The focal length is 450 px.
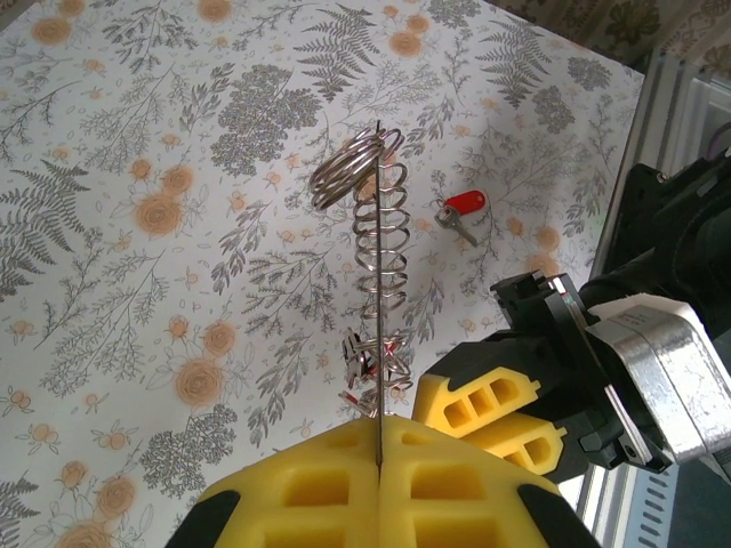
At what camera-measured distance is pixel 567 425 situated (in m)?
0.189

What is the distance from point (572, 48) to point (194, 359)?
2.016 ft

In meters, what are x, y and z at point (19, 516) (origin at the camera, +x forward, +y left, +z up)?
(0.344, 0.272, -0.188)

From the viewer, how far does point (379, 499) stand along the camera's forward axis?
62 millimetres

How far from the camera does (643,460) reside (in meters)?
0.196

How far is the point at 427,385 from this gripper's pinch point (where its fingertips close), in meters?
0.117

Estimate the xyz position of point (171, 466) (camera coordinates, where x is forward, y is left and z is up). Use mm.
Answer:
(369, 165, -160)

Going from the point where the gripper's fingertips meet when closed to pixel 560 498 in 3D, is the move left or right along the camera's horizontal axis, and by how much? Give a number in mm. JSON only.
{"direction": "right", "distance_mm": 25}

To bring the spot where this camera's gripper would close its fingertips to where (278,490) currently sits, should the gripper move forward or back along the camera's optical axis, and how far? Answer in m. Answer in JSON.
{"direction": "back", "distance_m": 0.027}

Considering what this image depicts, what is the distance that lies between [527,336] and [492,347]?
0.022 m

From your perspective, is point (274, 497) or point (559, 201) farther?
point (559, 201)

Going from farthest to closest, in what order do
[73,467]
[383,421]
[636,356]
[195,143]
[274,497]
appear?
[195,143] → [73,467] → [636,356] → [383,421] → [274,497]

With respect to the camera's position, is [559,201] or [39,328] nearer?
[39,328]

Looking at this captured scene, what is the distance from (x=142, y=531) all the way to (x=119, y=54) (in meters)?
0.491

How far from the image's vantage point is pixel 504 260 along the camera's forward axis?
476 millimetres

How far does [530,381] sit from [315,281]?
280 millimetres

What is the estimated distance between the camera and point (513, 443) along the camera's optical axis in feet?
0.628

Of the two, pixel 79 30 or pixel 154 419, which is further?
pixel 79 30

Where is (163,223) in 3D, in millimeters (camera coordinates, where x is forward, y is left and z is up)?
(440, 204, 51)

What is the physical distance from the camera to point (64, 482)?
0.355m

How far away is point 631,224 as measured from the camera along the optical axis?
49.7 cm

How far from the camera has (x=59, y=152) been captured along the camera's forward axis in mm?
451

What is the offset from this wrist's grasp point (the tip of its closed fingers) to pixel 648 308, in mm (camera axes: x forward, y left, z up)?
(59, -95, 23)

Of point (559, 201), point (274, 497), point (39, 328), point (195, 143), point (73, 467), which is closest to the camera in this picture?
point (274, 497)

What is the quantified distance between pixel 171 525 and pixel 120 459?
2.72 inches

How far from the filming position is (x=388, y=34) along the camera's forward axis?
0.565m

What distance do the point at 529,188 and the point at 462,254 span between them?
123 mm
